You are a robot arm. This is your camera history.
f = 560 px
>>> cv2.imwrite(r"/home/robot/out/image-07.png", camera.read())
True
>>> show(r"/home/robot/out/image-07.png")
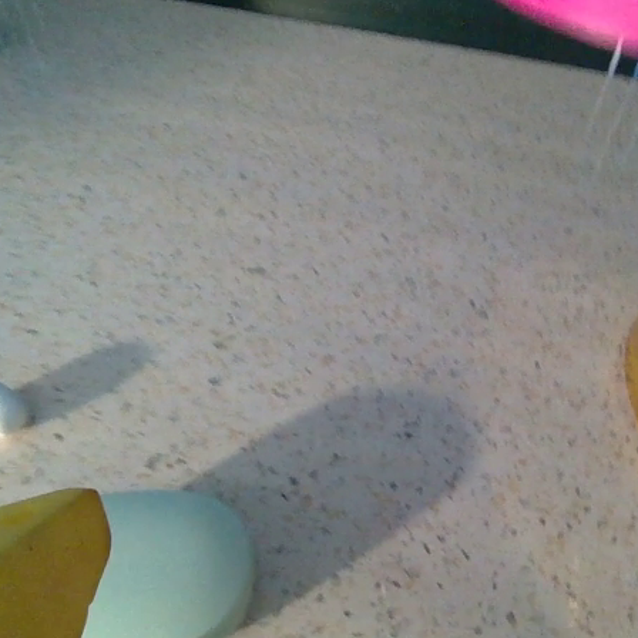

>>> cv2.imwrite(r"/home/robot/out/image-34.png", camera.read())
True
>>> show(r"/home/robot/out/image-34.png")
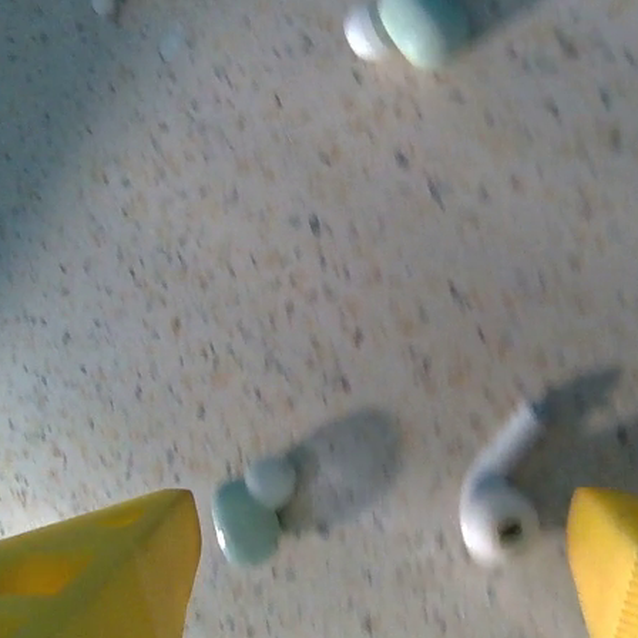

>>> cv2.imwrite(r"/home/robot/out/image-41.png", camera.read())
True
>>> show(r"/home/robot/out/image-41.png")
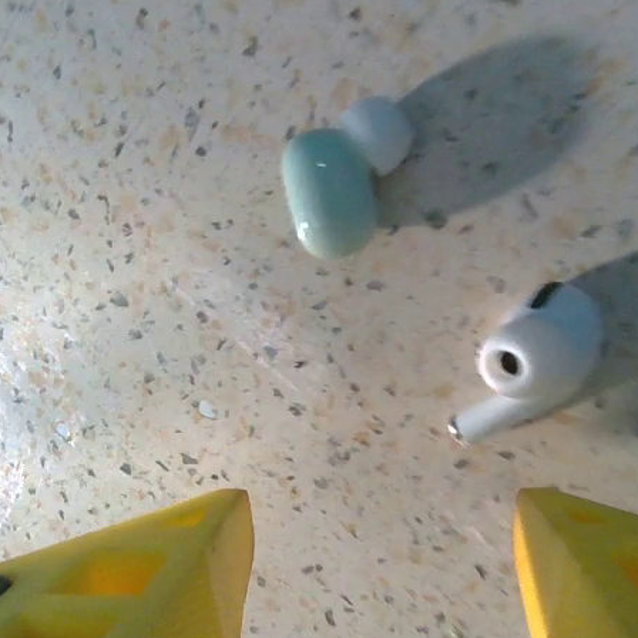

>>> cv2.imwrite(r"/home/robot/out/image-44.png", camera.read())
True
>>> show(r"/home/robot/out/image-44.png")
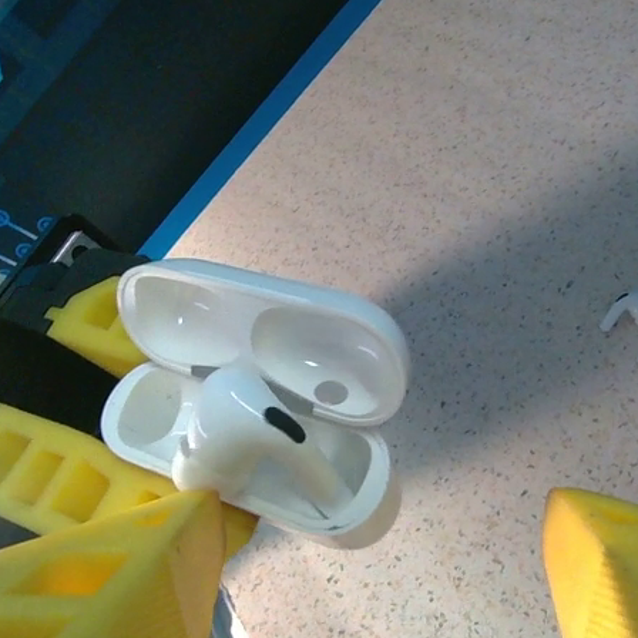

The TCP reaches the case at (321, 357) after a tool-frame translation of 1.1 centimetres to the left, 2.2 centimetres up and 1.5 centimetres forward.
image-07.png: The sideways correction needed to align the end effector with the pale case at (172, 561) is 5.2 centimetres to the left.
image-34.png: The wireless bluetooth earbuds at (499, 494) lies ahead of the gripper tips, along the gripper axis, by 1.8 centimetres.
